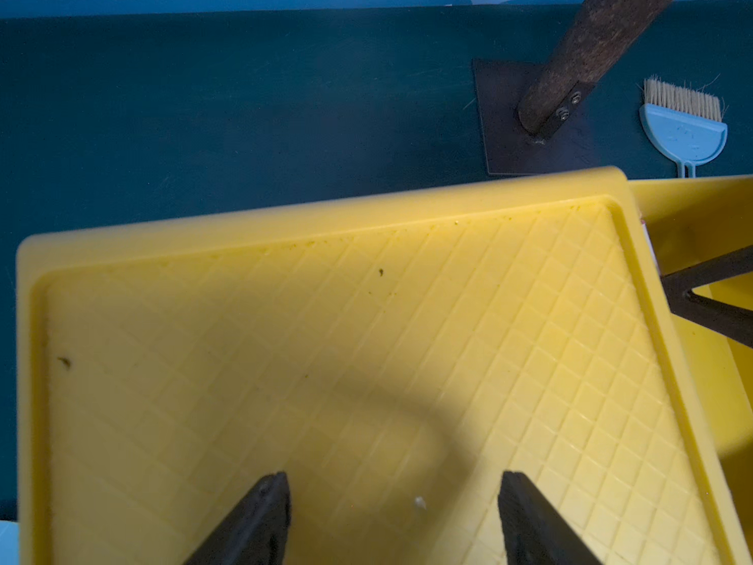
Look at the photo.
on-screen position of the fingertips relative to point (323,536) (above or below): above
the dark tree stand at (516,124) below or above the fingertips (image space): above
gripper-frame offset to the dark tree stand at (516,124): 0.14 metres right / 0.05 metres up / 0.36 metres forward
